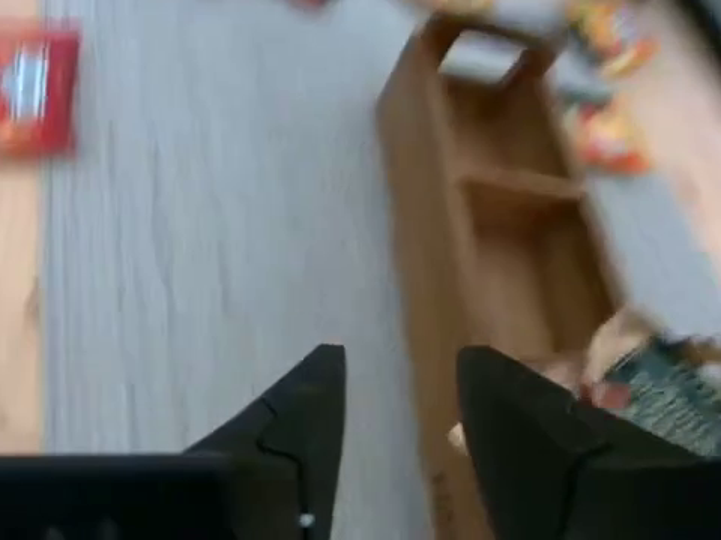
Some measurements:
Please compare the point at 236,75 and the point at 452,149 and say which is nearer to the camera. Answer in a sentence.
Answer: The point at 452,149 is nearer.
Estimate how far from the lens the point at 395,441 is. Answer in a sentence.
Answer: The depth is 18.8 centimetres.
Quick one: depth of the point at 111,315? Answer in a sentence.
Answer: It's about 17.2 centimetres away.
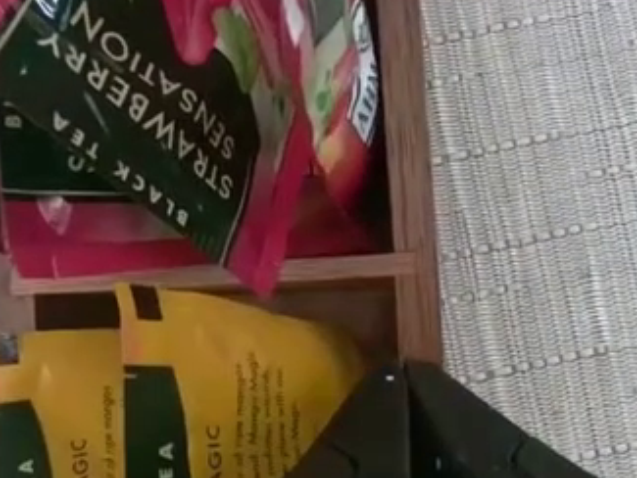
Please compare the point at 2,83 and the point at 404,132 and say which is nearer to the camera. Answer in a sentence.
Answer: The point at 2,83 is nearer.
Estimate how far from the lens the tray wall at 408,143 is. Answer in a sentence.
Answer: The depth is 11.1 centimetres.
Quick one: depth of the point at 91,67? Answer in a sentence.
Answer: It's about 8.6 centimetres away.
